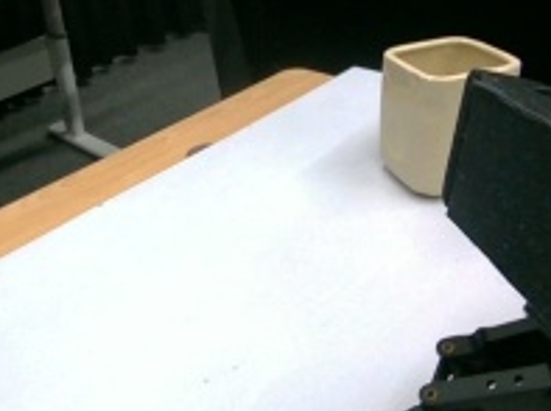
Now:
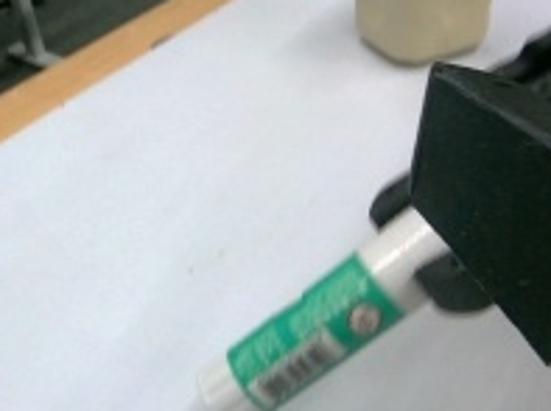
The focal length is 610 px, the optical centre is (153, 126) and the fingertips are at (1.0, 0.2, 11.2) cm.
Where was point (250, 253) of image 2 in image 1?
[264, 370]
